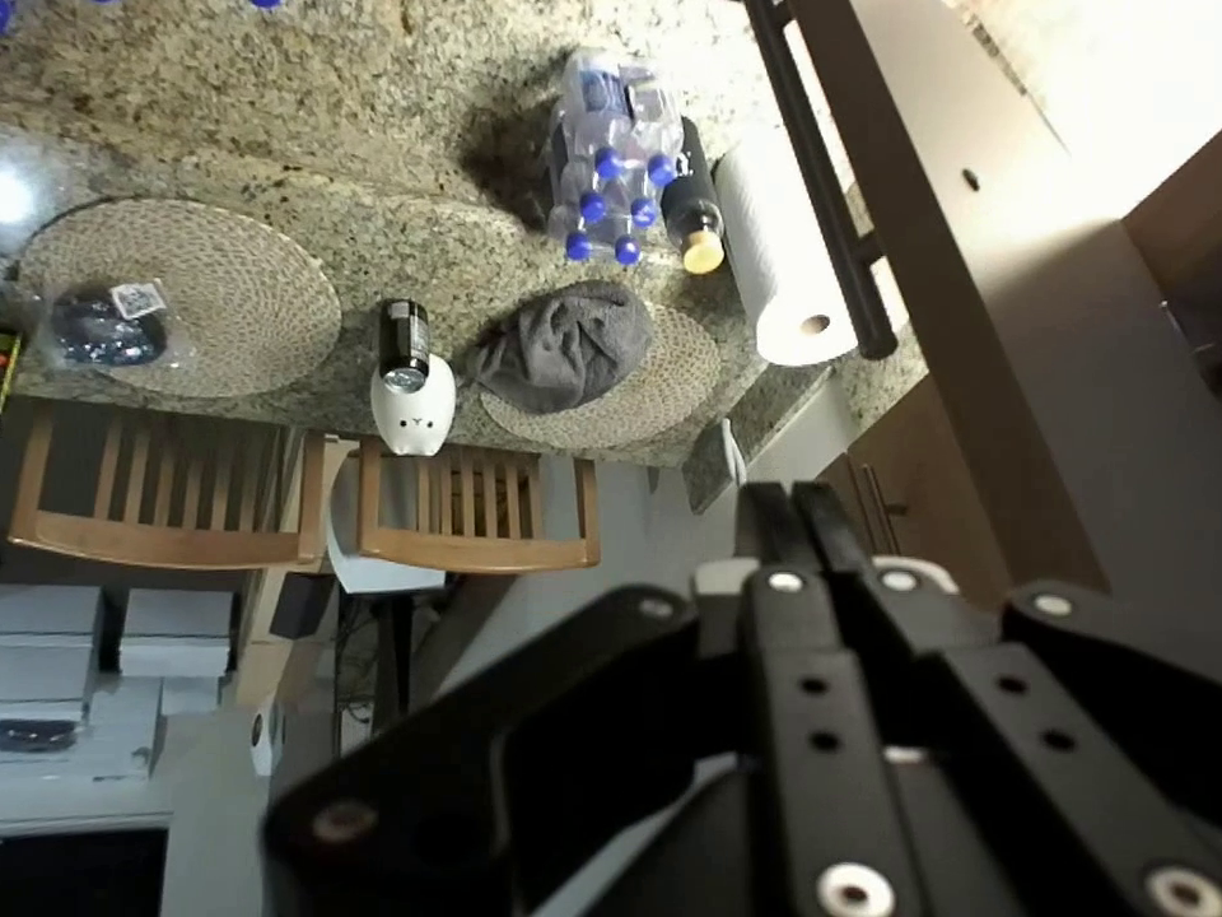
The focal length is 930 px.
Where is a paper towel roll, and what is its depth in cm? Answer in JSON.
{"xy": [784, 256], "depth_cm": 114.8}
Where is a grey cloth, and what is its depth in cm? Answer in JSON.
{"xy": [568, 348], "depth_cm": 130.4}
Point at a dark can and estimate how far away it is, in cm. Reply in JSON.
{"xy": [405, 336], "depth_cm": 123.9}
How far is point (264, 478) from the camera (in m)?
1.712
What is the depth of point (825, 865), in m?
0.071
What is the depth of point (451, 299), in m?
1.278
